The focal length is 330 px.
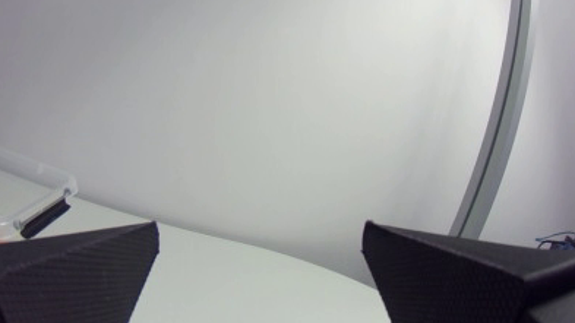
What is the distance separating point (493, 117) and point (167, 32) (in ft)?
2.392

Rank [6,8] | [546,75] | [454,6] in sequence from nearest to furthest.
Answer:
1. [6,8]
2. [454,6]
3. [546,75]

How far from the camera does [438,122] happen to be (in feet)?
2.711

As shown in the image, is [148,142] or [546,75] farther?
[546,75]

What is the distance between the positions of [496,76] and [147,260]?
1040mm

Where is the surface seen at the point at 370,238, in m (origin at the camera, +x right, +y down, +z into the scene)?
(0.026, 0.024, 0.099)

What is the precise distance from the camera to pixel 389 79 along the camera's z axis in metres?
0.773

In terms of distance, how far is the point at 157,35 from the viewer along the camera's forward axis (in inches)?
25.62

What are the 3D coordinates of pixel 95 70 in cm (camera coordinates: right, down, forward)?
(-42.9, -20.2, 64.0)

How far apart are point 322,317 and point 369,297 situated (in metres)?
0.166

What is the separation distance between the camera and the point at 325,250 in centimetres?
85.1

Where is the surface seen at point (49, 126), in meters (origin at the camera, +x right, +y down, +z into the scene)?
(-0.567, -0.078, 0.644)

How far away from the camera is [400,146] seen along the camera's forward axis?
0.820 meters

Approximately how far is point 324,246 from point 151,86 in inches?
22.71

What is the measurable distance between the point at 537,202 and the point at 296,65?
1012mm

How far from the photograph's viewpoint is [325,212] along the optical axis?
82.3 cm

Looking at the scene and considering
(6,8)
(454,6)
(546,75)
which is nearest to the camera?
(6,8)

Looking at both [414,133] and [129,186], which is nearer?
[129,186]

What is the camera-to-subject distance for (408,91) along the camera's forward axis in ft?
2.590

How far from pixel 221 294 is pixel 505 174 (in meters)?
0.901

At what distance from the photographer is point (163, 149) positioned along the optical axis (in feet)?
2.341

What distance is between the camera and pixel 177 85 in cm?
68.6

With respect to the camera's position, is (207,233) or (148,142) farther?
(207,233)
